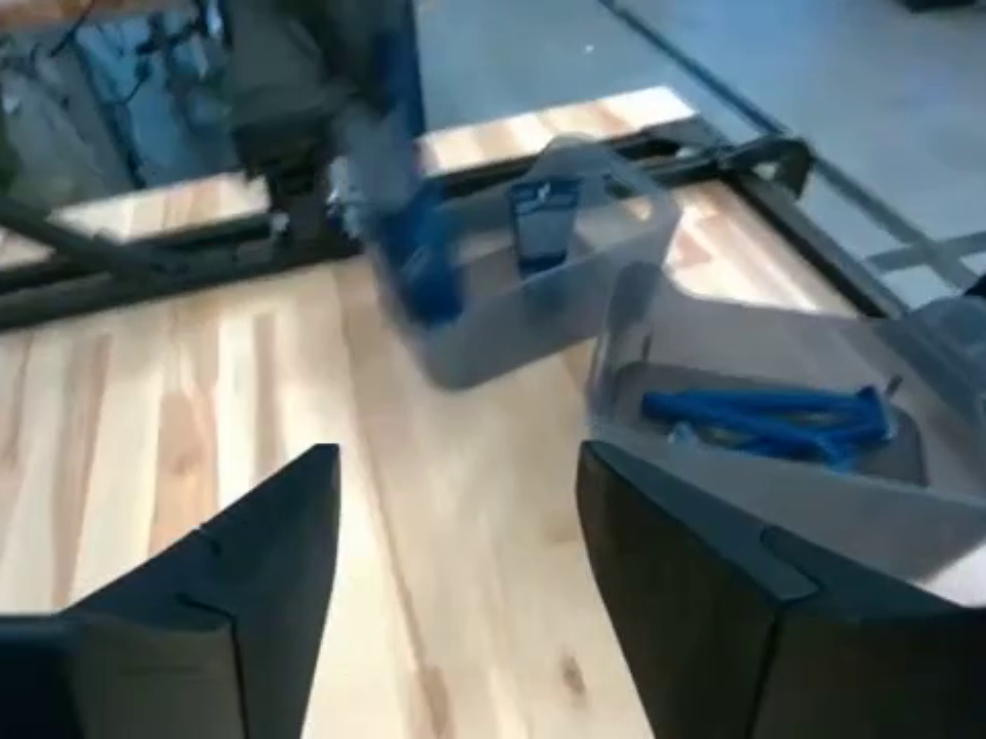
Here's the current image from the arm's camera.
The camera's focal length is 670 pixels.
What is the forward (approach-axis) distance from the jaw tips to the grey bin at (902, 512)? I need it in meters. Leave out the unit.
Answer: 0.155
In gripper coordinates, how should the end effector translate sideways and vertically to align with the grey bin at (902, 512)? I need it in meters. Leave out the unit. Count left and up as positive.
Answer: [-0.207, -0.108]
